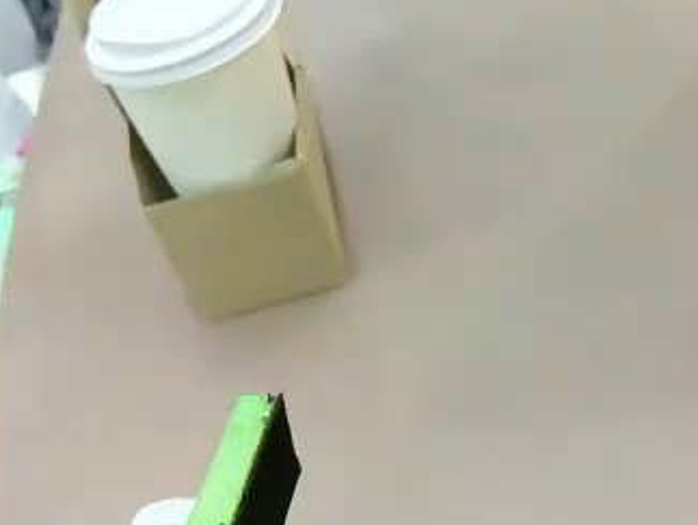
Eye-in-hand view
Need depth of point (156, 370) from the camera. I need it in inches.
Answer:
16.6
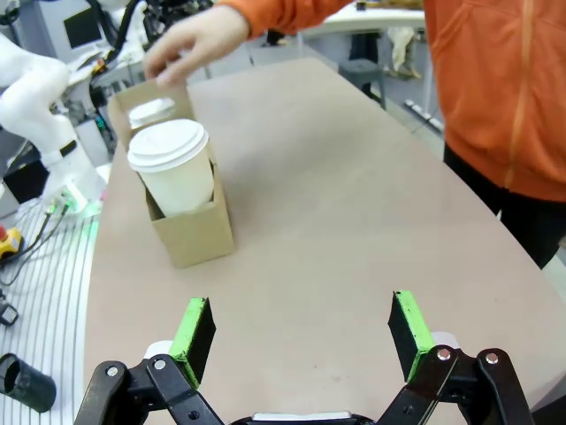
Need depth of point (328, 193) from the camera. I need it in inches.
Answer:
18.8
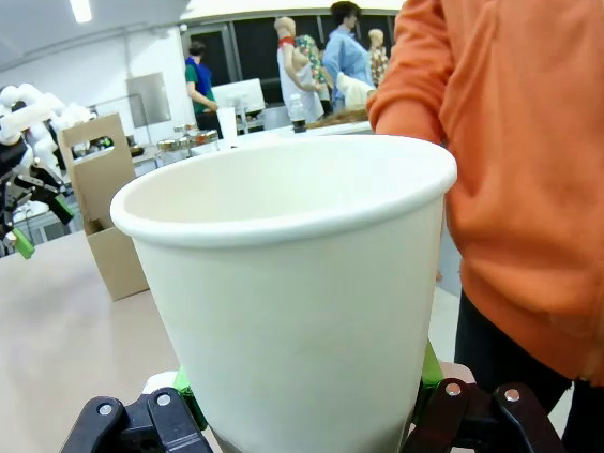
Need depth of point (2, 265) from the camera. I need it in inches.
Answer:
26.1
